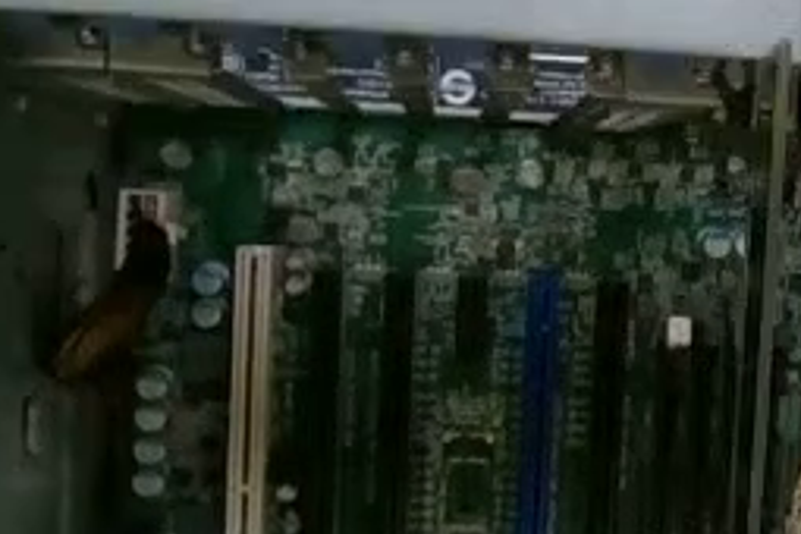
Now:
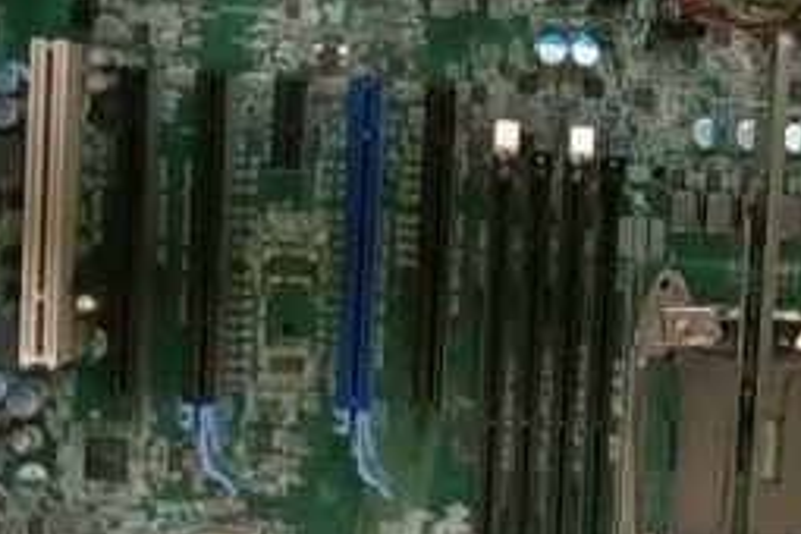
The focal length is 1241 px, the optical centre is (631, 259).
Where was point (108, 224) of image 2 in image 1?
[299, 413]
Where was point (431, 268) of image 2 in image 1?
[601, 447]
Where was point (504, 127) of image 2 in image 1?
[677, 322]
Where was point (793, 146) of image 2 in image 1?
out of view
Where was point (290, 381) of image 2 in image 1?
out of view
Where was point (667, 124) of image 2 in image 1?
out of view
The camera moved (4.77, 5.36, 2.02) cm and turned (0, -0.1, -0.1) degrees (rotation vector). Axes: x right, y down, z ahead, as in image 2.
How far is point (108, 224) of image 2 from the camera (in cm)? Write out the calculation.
Match in image 1: (299, 413)
Lens distortion: small
With the camera's turn undone = (299, 413) rotated by (0, 0.1, 0.1) degrees = (301, 412)
Shift in x = 301 - 108 = 193 px
Pixels from centre = 301 - 631 = -330 px
Depth = (focal length * move right - pixels from centre * move ahead) / shift = (1241 * 4.77 - (-330) * 2.02) / 193 = (5919.57 - (-666.6)) / 193 = 6586.17 / 193 = 34.1 cm
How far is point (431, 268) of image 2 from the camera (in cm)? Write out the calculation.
Match in image 1: (601, 447)
Lens distortion: small
With the camera's turn undone = (601, 447) rotated by (0, 0.1, 0.1) degrees = (603, 447)
Shift in y = 447 - 268 = 179 px
Pixels from centre = 447 - 259 = 188 px
Depth = (focal length * move down - pixels from centre * move ahead) / shift = (1241 * 5.36 - 188 * 2.02) / 179 = (6651.76 - 379.76) / 179 = 6272 / 179 = 35.0 cm
